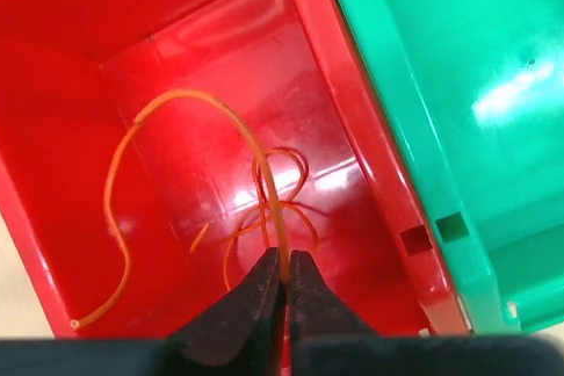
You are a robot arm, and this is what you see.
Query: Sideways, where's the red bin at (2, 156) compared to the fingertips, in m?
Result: Estimate: 0.088m to the left.
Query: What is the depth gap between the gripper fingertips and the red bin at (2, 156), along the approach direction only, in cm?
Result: 1.9cm in the pointing direction.
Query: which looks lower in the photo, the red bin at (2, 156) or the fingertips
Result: The fingertips are lower in the photo.
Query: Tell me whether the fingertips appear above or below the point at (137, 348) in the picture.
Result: The fingertips appear above the point at (137, 348) in the picture.
